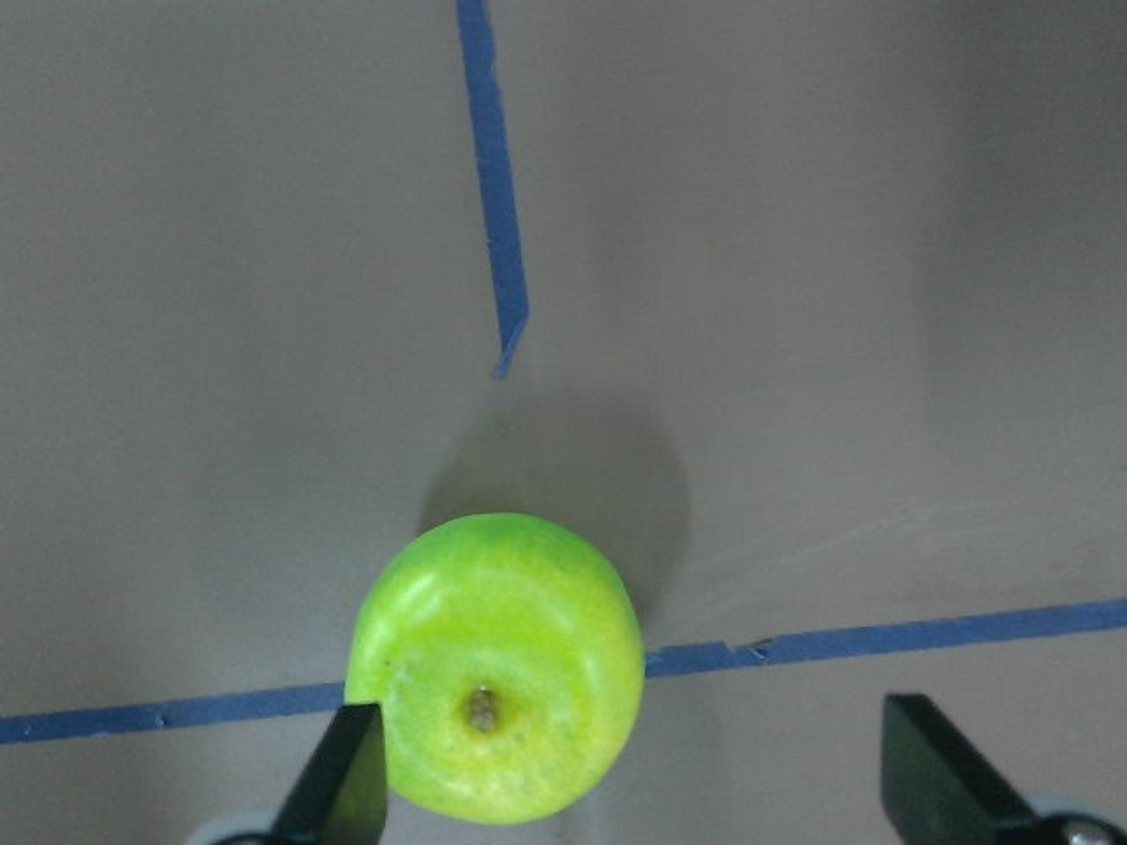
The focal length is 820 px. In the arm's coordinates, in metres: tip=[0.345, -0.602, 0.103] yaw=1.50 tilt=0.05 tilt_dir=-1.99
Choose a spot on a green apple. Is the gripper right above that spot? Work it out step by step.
Green apple: pixel (499, 652)
Going straight down, the gripper lands at: (621, 619)
Offset right in the image ≈ -0.031 m
Offset up in the image ≈ -0.003 m
Image right, in the arm's axes = (cos(yaw), sin(yaw)) = (cos(1.50), sin(1.50)) = (0.071, 0.997)
Image up, in the arm's axes = (-sin(yaw), cos(yaw)) = (-0.997, 0.071)
Move = offset right · image right + offset up · image up = -0.031 · (0.071, 0.997) + (-0.003) · (-0.997, 0.071) = (0.001, -0.031) m
New position = tip + move = (0.345, -0.602) + (0.001, -0.031) = (0.346, -0.633) m
Length of the move = √(0.001² + (-0.031)²) = 0.031 m
Lined up (within 0.02 m)? 0.031 ≥ 0.02, so no
